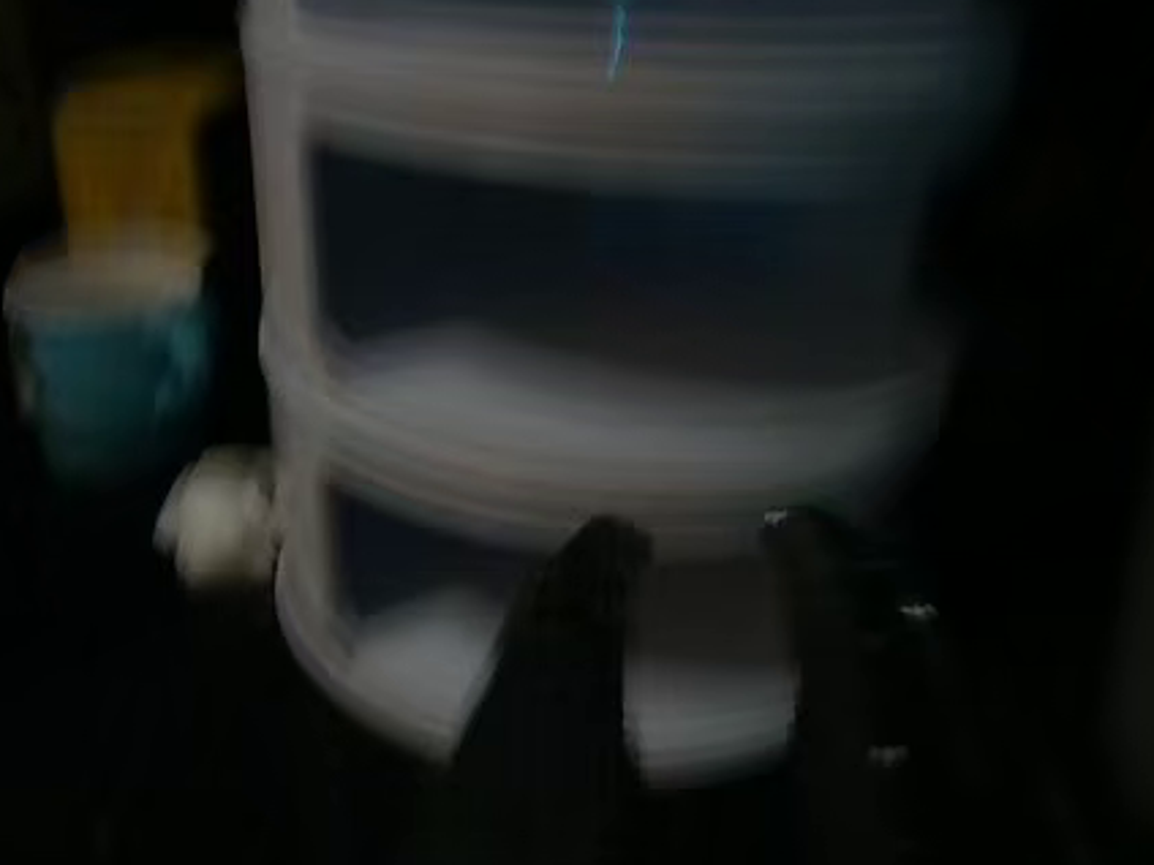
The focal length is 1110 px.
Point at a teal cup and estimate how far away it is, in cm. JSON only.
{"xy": [110, 322], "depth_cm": 46.1}
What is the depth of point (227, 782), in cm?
33.3
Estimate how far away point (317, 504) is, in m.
0.336
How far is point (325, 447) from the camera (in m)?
0.324
